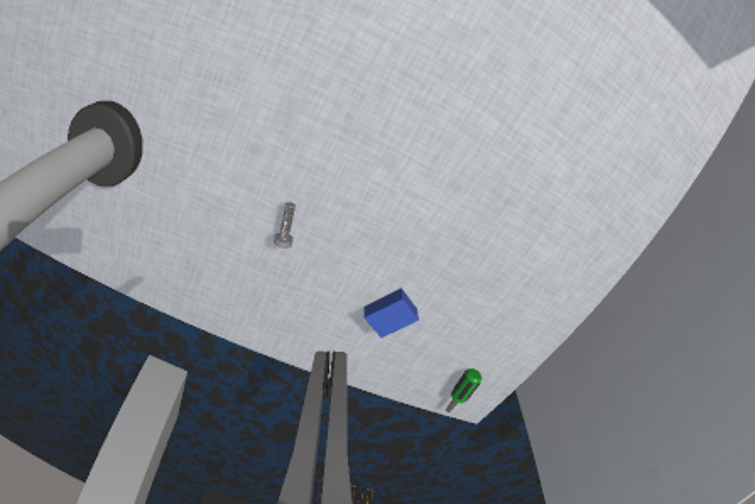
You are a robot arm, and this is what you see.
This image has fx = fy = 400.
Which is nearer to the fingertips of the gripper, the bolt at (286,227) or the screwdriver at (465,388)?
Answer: The bolt
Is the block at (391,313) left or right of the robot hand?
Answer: Right
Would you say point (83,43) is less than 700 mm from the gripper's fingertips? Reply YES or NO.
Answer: YES
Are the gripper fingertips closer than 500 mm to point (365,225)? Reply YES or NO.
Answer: YES
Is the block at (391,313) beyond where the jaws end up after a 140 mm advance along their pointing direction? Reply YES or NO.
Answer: YES
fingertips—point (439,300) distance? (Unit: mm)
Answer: 324 mm
